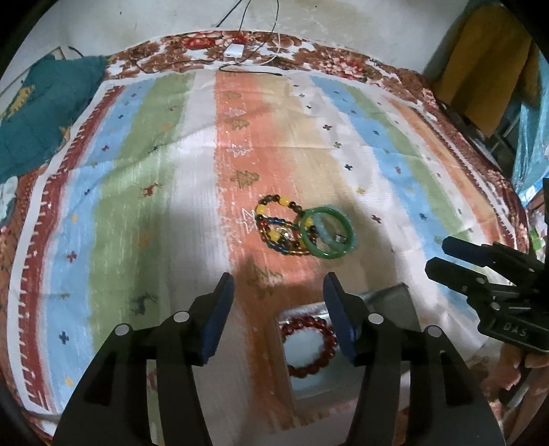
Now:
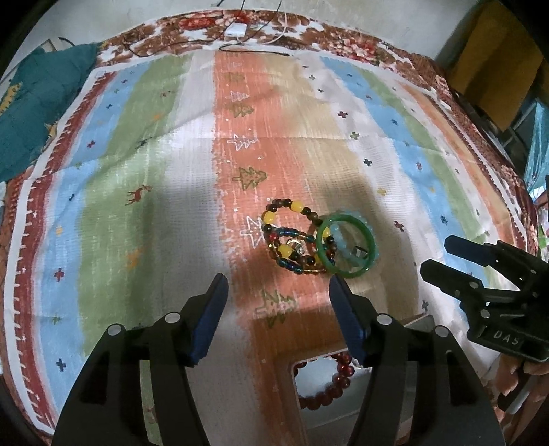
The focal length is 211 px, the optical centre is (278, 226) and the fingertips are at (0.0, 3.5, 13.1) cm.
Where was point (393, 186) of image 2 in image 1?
[371, 186]
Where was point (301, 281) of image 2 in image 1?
[287, 261]
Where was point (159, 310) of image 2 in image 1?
[166, 282]
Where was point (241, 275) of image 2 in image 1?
[237, 253]
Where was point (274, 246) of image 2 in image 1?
[264, 231]
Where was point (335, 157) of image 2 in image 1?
[319, 163]
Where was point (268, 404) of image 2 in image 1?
[258, 371]
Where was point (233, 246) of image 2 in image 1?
[231, 231]
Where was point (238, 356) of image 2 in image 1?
[232, 324]
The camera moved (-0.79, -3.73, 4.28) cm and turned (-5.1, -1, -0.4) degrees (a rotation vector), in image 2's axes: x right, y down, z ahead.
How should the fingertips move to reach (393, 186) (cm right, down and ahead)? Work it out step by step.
Same point in image 1: (371, 186)
Lens distortion: too large to triangulate
Depth ≈ 29.3 cm
Right of the camera ≈ 18.0 cm
Down from the camera ≈ -6.4 cm
Offset = (right, down, depth) − fingertips = (18.0, -6.4, 29.3) − (0.0, 3.5, 13.1) = (18.0, -9.9, 16.2) cm
Is that point where the fingertips would close? no
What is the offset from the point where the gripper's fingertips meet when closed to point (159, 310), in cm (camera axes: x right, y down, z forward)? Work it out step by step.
Same point in image 1: (166, 282)
Lens distortion: too large to triangulate
Depth ≈ 16.5 cm
Right of the camera ≈ -11.2 cm
Down from the camera ≈ 7.9 cm
Offset = (right, down, depth) − fingertips = (-11.2, 7.9, 16.5) − (0.0, 3.5, 13.1) = (-11.2, 4.4, 3.4) cm
Is that point where the fingertips would close? no
